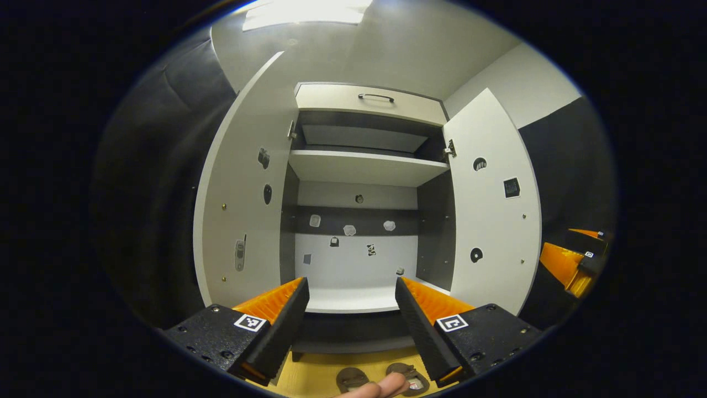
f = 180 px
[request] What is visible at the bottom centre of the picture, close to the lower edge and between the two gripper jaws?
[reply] Part of a person's hand and footwear
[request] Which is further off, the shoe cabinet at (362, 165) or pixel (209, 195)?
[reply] The shoe cabinet at (362, 165).
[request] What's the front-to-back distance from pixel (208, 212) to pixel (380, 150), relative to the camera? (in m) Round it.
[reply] 0.58 m.
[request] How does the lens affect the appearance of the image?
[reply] The image has strong fisheye distortion, with a dark, rounded border around the scene.
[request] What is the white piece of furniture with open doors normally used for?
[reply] Storing items
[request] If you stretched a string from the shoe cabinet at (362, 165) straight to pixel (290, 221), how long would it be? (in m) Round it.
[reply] 0.31 m.
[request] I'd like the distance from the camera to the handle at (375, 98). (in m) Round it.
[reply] 0.49 m.
